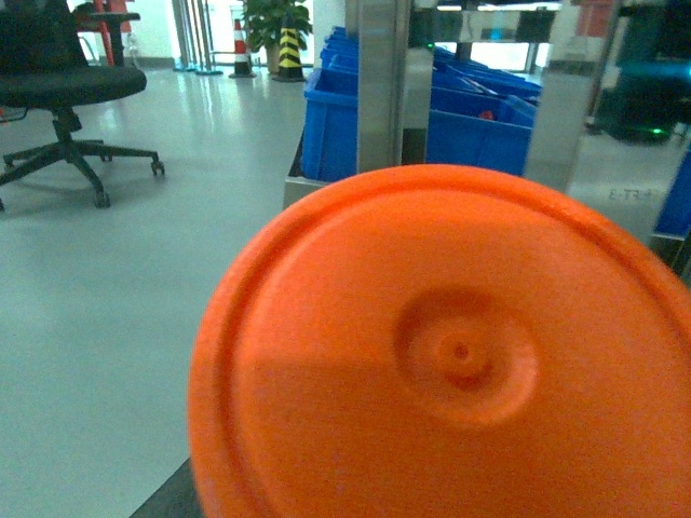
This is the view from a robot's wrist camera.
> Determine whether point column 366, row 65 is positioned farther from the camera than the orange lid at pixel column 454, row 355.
Yes.
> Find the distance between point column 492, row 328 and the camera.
Its depth is about 7.8 centimeters.
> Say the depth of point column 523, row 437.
6.8 centimeters or so.
